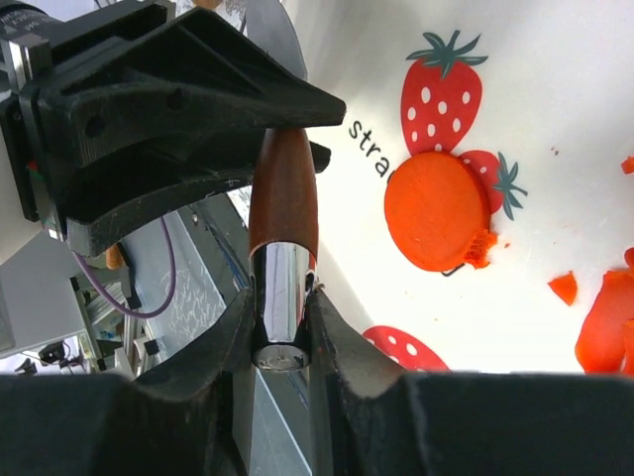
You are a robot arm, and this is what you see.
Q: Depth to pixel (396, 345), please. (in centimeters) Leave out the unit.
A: 28.0
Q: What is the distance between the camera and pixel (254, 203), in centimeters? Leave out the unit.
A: 15.4
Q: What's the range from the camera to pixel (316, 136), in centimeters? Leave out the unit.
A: 29.6
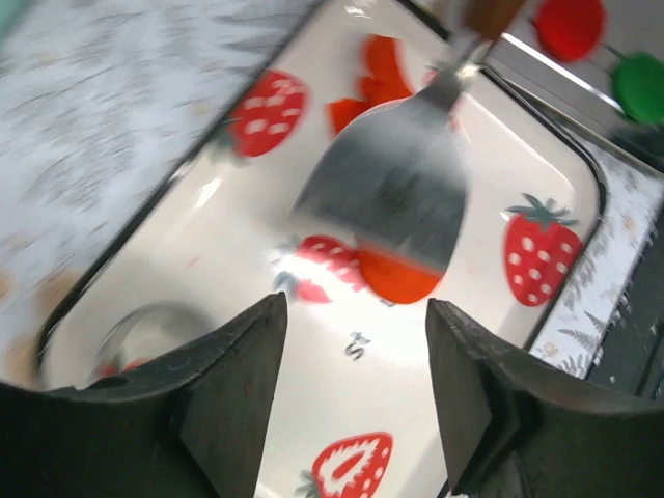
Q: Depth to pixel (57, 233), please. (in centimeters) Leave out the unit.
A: 28.3
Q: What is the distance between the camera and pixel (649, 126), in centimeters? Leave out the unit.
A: 36.3
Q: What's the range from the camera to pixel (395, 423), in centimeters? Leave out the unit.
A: 30.2
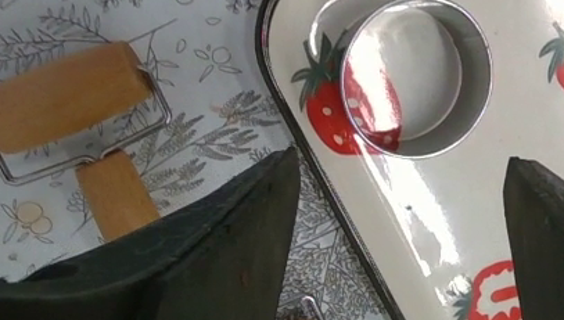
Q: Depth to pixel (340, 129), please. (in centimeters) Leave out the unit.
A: 28.2
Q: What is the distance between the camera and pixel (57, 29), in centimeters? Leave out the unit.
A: 27.4
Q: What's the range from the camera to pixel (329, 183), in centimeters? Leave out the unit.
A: 28.6
